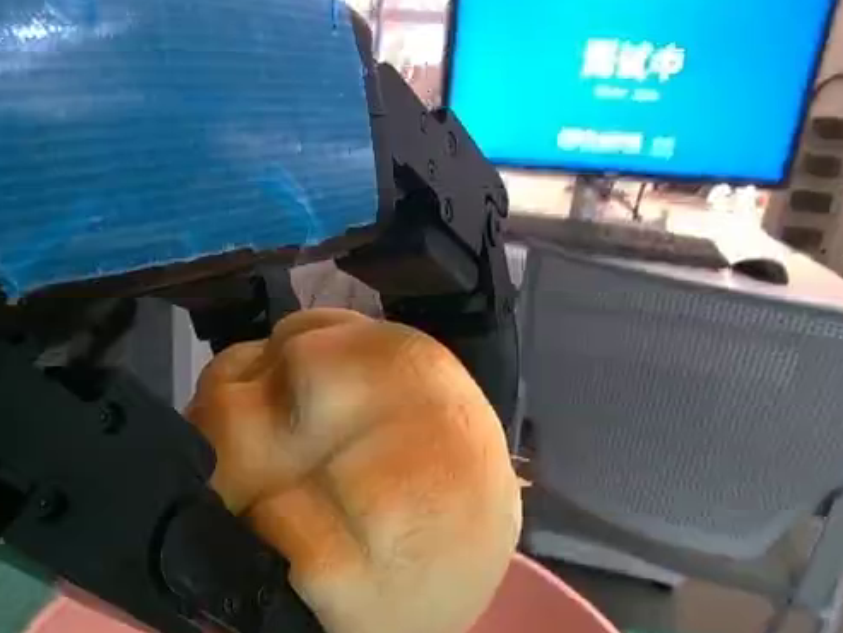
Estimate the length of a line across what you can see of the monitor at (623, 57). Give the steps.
Real size ~ 54.2 cm
Endpoints: (449, 46), (816, 70)
Apparent size = sqrt((816 - 449)**2 + (70 - 46)**2) = 368 px
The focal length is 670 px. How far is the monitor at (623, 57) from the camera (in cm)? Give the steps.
Depth = focal length * real size / apparent size = 670 * 54.2 / 368 = 98.7 cm
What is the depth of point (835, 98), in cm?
378.3
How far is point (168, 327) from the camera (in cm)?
142.6
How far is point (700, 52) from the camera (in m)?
0.945
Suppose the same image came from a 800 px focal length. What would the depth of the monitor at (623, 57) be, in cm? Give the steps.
Depth = focal length * real size / apparent size = 800 * 54.2 / 368 = 117.8 cm
